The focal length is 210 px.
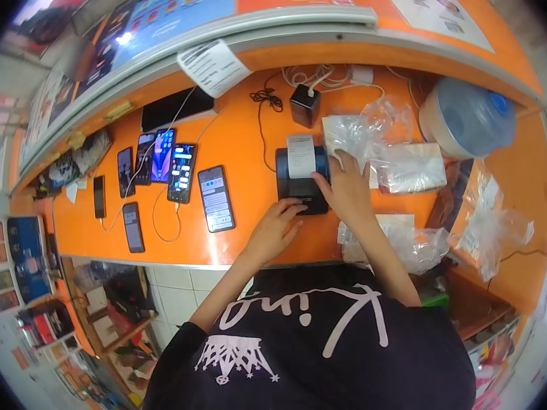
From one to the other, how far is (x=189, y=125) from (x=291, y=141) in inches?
22.64

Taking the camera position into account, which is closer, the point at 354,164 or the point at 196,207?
the point at 354,164

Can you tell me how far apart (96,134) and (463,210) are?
120.8 cm

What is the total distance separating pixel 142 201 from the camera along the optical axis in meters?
0.602

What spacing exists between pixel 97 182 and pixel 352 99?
962 millimetres

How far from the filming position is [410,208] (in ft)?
1.658

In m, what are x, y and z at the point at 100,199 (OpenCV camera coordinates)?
(-0.694, -0.024, 0.631)

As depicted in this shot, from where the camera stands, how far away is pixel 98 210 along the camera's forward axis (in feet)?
2.092

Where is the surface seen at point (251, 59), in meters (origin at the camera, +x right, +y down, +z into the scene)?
(-0.026, -0.170, 0.202)

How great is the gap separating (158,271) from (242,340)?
5.257ft

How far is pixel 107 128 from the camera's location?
60.5 centimetres

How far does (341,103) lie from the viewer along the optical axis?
19.12 inches

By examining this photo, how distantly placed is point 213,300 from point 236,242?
226 mm

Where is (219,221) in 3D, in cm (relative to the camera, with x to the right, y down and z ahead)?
(-14.6, 4.3, 55.1)

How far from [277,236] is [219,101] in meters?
0.427

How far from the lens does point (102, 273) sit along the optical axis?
1.078 metres

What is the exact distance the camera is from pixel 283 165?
1.443ft

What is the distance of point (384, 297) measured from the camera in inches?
10.98

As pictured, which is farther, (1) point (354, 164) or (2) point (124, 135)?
(2) point (124, 135)

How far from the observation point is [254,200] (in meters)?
0.543
